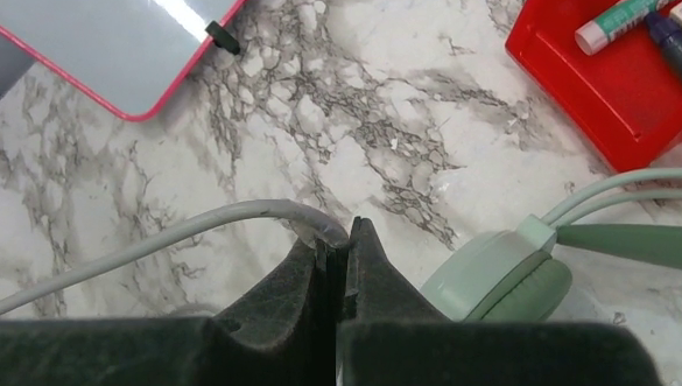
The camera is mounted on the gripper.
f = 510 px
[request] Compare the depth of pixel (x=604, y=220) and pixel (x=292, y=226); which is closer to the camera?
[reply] pixel (x=604, y=220)
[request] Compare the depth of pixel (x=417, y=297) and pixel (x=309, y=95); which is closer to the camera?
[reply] pixel (x=417, y=297)
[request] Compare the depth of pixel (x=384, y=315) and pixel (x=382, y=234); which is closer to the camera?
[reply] pixel (x=384, y=315)
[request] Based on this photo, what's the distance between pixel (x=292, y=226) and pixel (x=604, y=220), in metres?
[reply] 0.217 m
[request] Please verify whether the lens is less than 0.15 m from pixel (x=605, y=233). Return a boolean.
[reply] false
